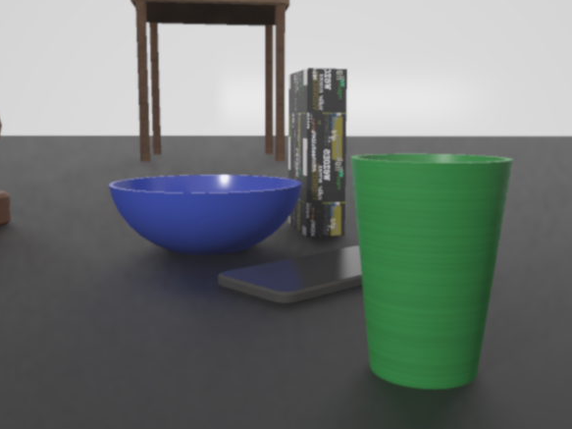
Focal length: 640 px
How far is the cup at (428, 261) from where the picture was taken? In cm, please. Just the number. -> 26.2
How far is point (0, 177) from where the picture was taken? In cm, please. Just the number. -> 129.9
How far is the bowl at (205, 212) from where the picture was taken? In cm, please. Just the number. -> 50.3
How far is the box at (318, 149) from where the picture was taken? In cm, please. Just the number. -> 62.7
